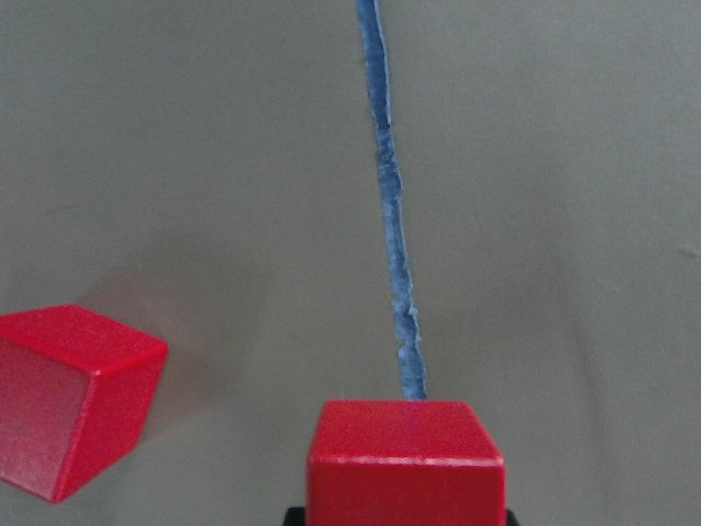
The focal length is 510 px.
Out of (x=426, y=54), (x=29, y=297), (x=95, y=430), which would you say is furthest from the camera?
(x=29, y=297)

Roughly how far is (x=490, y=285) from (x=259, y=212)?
9.8 cm

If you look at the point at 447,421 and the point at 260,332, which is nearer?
the point at 447,421

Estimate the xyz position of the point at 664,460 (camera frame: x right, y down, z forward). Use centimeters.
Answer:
(11.9, 7.6, 19.3)

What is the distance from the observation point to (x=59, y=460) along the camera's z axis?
0.553 feet

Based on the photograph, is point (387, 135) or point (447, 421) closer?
point (447, 421)

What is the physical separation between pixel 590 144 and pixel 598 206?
0.079 ft

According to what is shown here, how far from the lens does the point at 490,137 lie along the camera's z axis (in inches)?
7.79

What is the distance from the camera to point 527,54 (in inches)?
7.69

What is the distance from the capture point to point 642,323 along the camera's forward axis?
0.192 meters

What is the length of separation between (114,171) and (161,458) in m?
0.126

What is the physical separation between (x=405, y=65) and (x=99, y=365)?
0.522 feet

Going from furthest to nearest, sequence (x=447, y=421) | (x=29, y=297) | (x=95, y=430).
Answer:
(x=29, y=297) > (x=95, y=430) > (x=447, y=421)

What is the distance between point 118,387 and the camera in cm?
18.4

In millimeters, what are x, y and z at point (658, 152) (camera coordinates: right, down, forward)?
(115, -41, 190)

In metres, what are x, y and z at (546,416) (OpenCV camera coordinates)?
(0.076, 0.061, 0.198)

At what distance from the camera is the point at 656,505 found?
0.193 m

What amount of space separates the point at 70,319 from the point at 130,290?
0.084ft

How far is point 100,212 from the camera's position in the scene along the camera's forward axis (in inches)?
8.64

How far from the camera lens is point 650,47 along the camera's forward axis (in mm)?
189

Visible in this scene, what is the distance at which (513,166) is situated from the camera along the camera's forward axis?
19.7cm

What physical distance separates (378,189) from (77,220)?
132 mm
